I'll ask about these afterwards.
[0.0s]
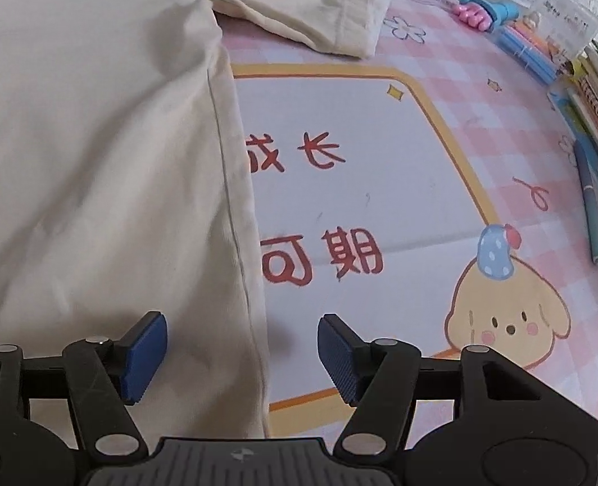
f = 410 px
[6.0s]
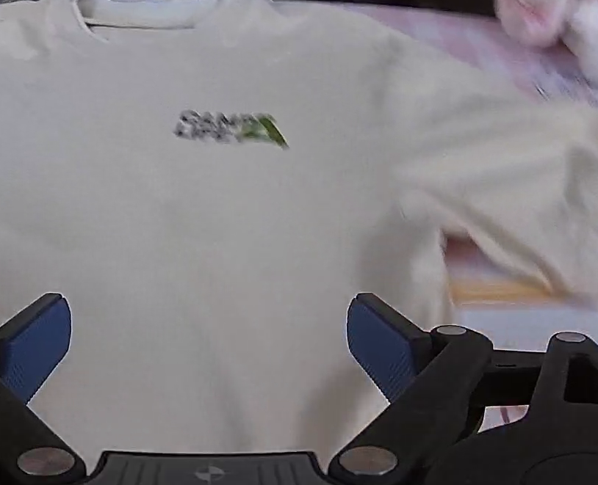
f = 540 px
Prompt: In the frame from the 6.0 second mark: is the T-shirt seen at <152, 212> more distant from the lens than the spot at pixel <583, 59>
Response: no

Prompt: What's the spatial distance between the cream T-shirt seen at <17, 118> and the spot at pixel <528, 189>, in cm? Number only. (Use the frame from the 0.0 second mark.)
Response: 33.7

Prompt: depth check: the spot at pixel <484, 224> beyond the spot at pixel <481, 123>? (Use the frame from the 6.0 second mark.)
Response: no

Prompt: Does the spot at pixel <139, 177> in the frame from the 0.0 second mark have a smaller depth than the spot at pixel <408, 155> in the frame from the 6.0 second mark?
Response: yes

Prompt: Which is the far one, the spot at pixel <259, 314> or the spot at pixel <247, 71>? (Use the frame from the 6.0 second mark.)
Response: spot at pixel <247, 71>

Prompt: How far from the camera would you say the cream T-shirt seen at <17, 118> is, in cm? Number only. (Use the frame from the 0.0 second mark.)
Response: 18.9

